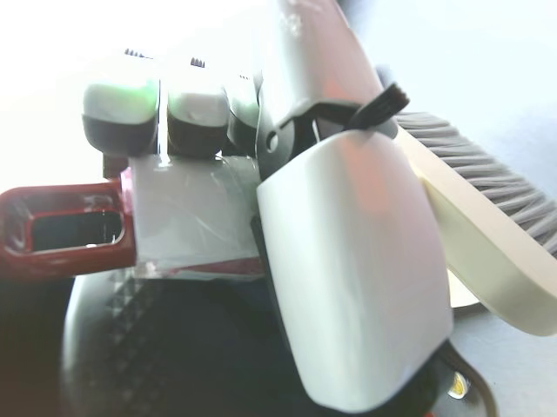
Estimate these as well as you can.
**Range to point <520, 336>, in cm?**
22.5 cm

